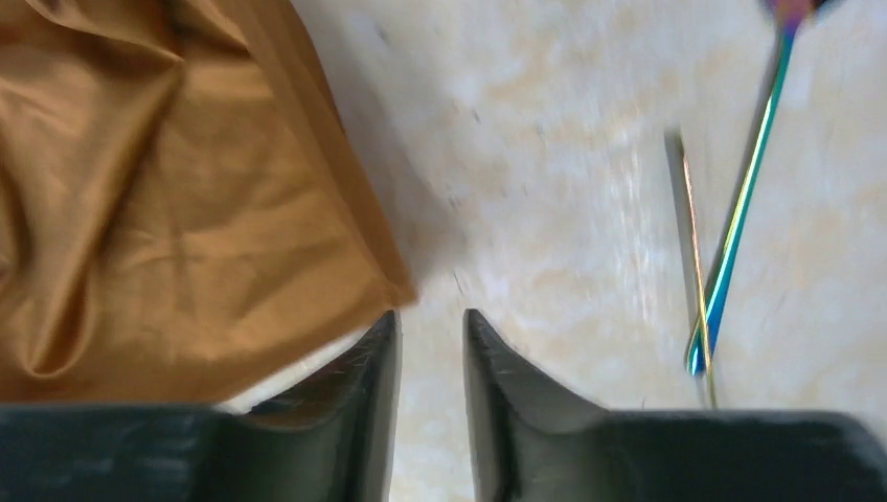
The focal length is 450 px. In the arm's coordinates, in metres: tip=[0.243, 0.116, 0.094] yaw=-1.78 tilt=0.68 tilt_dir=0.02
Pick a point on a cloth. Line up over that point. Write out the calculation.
Cloth: at (198, 253)
Going straight down, the gripper lands at: (463, 262)
Gap right in the picture ≈ -0.147 m
Gap up in the picture ≈ -0.001 m
Picture right, in the arm's axes = (cos(yaw), sin(yaw)) = (cos(-1.78), sin(-1.78)) = (-0.208, -0.978)
Picture up, in the arm's axes = (-sin(yaw), cos(yaw)) = (0.978, -0.208)
Move = gap right * picture right + gap up * picture up = -0.147 * (-0.208, -0.978) + (-0.001) * (0.978, -0.208) = (0.030, 0.144) m
Target = tip + move = (0.243, 0.116) + (0.030, 0.144) = (0.273, 0.260) m
Distance to move = sqrt(0.030^2 + 0.144^2) = 0.147 m
Already lined up (within 0.02 m)? 0.147 >= 0.02, so no
